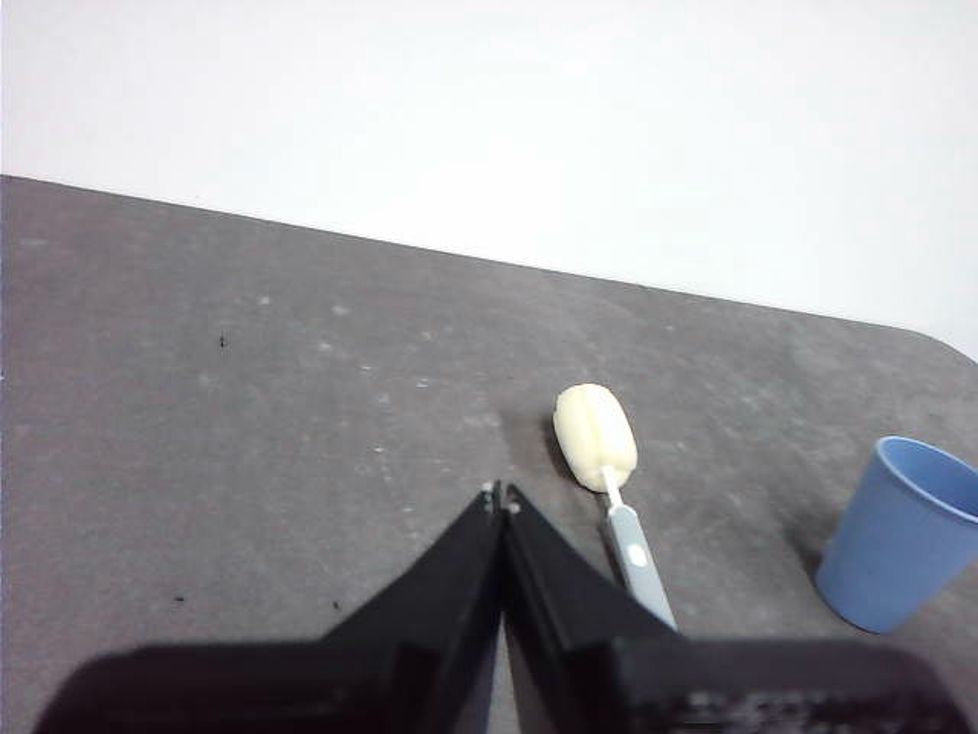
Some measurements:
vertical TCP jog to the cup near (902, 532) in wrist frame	6.5 in down
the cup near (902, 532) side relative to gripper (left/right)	Right
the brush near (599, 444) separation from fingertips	14.0 in
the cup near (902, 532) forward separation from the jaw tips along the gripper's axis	9.4 in
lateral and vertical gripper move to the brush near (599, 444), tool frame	2.7 in right / 5.7 in down
